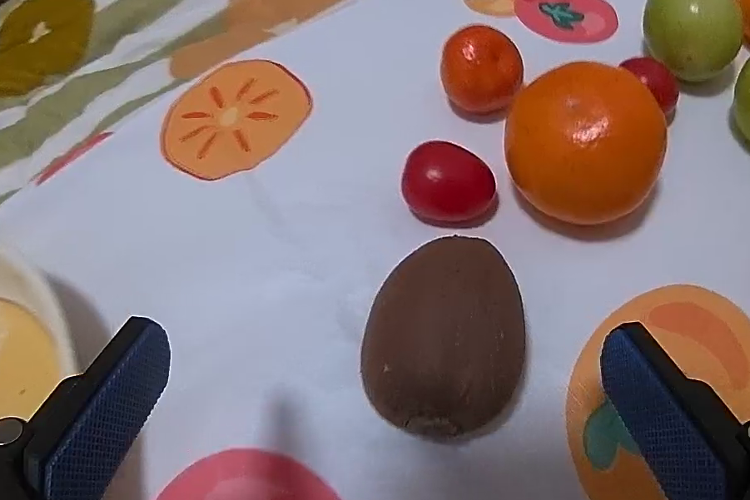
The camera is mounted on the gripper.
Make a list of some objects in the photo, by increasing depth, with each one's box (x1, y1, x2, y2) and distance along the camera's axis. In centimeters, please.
large orange fruit: [504, 62, 667, 225]; 15.9 cm
red cherry tomato: [401, 141, 496, 225]; 18.5 cm
red cherry tomato: [620, 56, 679, 115]; 20.2 cm
small orange fruit: [440, 25, 524, 115]; 21.2 cm
large orange fruit: [161, 60, 311, 181]; 25.2 cm

